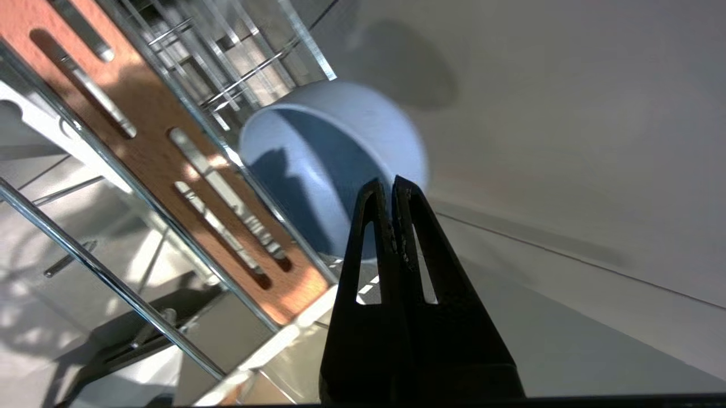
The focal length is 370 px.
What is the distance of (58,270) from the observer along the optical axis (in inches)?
27.40

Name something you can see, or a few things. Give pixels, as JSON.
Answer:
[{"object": "bowl", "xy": [335, 164]}]
